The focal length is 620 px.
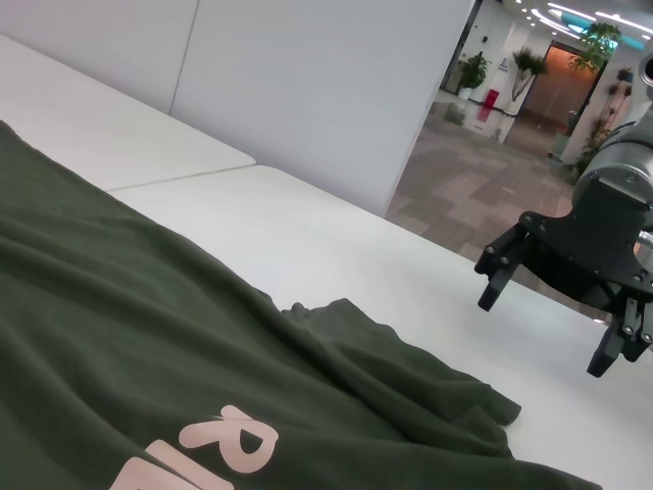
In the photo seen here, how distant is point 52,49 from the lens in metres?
1.068

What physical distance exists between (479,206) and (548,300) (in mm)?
3821

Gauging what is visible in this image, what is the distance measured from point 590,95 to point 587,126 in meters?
0.293

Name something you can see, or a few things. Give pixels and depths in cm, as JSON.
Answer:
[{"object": "bunched sleeve", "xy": [409, 378], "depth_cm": 44.6}]

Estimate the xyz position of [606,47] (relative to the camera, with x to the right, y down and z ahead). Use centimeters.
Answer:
(270.9, -191.1, 593.9)

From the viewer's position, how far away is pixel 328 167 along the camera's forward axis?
0.948 m

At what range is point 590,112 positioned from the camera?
20.087ft

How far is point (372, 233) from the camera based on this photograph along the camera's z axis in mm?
814

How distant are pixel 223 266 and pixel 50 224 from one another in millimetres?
149

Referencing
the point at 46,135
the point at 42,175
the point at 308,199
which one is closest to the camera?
the point at 42,175

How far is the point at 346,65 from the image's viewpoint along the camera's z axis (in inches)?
35.38

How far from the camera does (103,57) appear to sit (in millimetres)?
1037

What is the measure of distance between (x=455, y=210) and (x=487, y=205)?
0.549m

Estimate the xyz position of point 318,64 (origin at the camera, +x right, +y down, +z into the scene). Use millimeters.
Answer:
(-2, -270, 913)

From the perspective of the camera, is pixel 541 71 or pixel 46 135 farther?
pixel 541 71

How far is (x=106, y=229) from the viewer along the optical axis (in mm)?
547

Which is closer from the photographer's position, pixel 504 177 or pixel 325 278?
pixel 325 278

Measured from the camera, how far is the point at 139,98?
1033 millimetres
